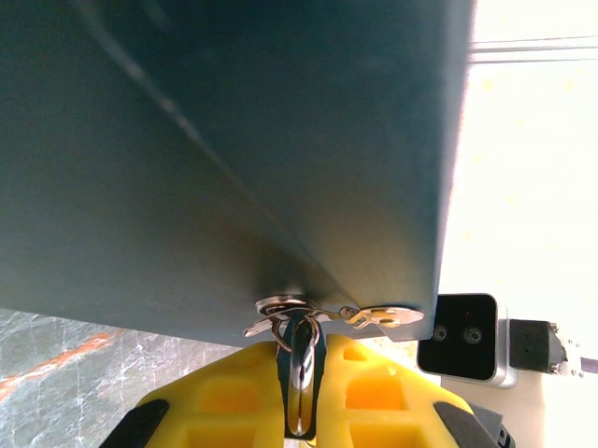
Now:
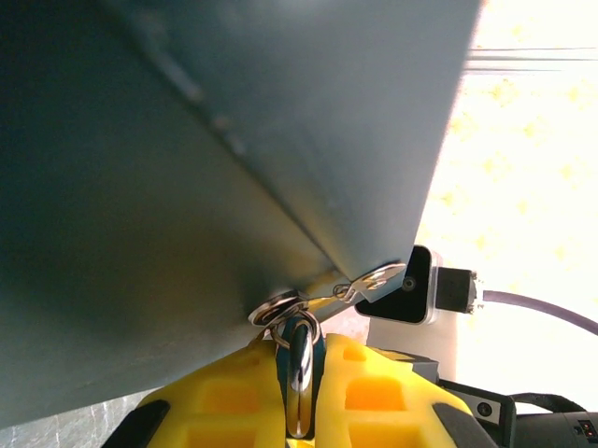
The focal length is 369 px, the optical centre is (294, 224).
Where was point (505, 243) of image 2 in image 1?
[581, 247]
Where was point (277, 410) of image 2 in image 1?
on the gripper
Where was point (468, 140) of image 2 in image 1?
[535, 136]
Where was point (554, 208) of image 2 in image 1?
out of view
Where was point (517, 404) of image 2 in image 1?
out of view
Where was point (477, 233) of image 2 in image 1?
[547, 237]
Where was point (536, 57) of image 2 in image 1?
out of view
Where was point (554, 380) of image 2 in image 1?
out of view
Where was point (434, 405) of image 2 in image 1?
on the gripper
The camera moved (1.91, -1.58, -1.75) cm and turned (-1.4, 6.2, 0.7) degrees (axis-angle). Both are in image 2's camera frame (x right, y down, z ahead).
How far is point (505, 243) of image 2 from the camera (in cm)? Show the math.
Match in image 1: (581, 247)
Lens distortion: small
Corrected for the turn = (581, 247) rotated by (1.4, -6.2, -0.7) degrees = (522, 234)
Shift in x = 522 - 505 = 17 px
Pixels from centre = 522 - 294 = 228 px
Depth = (focal length · move right - pixels from centre · move ahead) / shift = (369 · 1.91 - 228 · (-1.75)) / 17 = (704.79 - (-399)) / 17 = 1103.79 / 17 = 64.9 cm
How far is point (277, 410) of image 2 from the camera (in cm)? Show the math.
Match in image 1: it moves with the camera, so can't triangulate
Depth ≈ 6.1 cm
